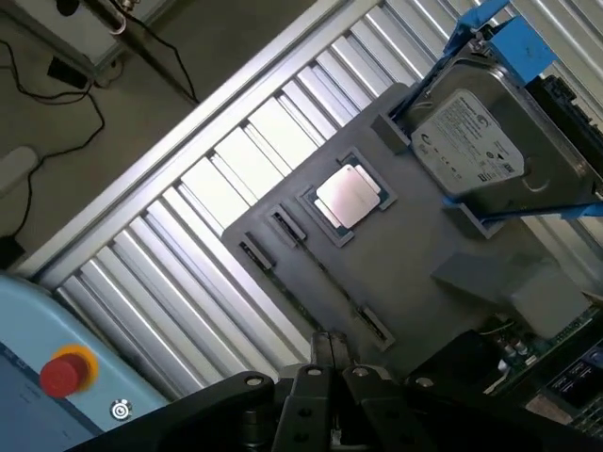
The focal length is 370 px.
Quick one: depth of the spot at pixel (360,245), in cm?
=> about 31.6 centimetres
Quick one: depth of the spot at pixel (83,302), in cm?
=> about 32.5 centimetres
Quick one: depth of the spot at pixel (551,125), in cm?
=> about 16.9 centimetres
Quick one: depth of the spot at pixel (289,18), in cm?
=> about 112.7 centimetres
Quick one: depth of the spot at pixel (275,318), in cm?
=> about 32.3 centimetres
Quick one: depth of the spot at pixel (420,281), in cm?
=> about 31.5 centimetres
